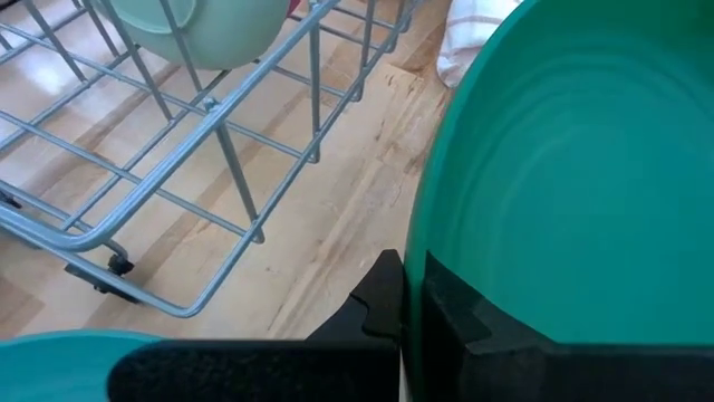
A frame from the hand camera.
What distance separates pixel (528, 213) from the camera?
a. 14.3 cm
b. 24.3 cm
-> a.
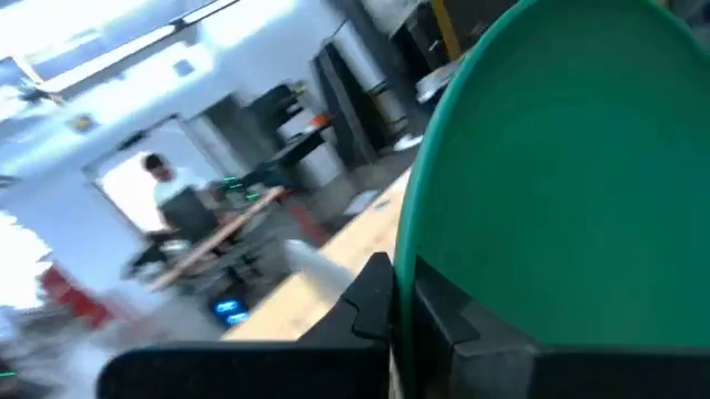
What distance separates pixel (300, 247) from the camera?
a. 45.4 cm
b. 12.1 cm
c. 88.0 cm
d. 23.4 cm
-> a.
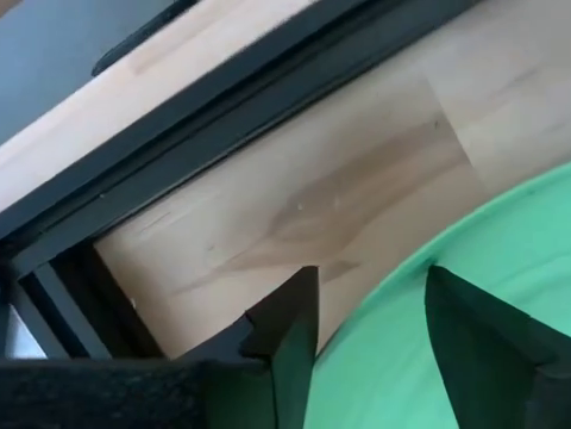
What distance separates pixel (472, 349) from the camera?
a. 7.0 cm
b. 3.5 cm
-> a.
